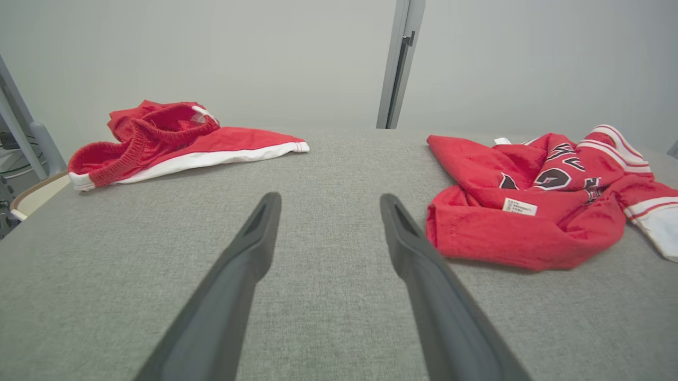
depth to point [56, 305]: 176 millimeters
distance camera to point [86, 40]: 614 millimeters
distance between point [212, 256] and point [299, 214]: 85 millimeters
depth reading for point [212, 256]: 215 millimeters
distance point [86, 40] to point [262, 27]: 441 millimeters
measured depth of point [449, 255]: 213 millimeters
